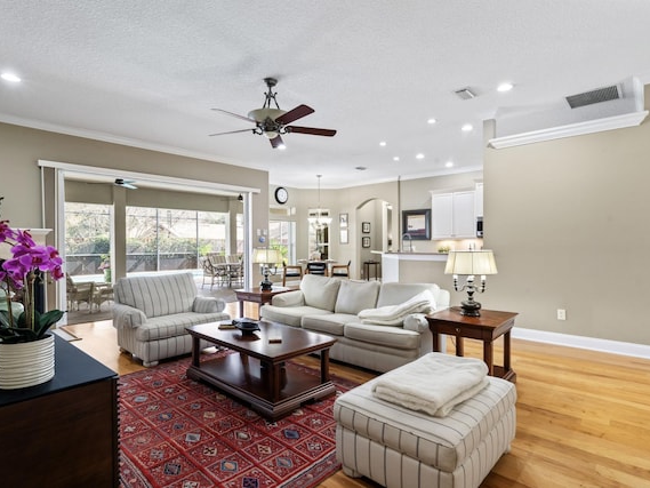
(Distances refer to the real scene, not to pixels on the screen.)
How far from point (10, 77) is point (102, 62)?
112cm

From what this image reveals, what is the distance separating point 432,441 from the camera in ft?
5.40

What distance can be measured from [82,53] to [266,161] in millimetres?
4392

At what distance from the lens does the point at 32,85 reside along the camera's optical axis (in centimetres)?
379

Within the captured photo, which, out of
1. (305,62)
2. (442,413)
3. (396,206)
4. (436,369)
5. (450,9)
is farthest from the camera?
(396,206)

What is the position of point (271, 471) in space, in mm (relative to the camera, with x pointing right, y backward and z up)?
(-302, -2058, -1277)

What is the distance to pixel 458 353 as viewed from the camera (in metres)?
3.58

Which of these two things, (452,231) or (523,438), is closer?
(523,438)

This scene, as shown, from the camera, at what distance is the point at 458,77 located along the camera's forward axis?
3.65m

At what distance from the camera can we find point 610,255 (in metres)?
4.14

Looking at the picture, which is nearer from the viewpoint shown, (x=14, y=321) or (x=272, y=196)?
(x=14, y=321)

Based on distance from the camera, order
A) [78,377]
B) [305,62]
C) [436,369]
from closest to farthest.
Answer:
1. [78,377]
2. [436,369]
3. [305,62]

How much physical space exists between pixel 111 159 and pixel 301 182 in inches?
204

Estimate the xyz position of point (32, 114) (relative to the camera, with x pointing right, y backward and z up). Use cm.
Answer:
(-370, -463, 163)

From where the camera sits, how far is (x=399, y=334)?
3368 mm

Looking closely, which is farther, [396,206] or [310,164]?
[396,206]

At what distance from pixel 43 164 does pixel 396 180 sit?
23.7ft

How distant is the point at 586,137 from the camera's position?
4279 millimetres

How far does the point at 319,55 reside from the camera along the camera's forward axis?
320 centimetres

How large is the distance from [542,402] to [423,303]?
4.02ft

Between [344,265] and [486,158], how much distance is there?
5.28 meters

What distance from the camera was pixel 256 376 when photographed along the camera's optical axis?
10.3 ft

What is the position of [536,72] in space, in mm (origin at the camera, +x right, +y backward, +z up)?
(2049, -3556, 1661)
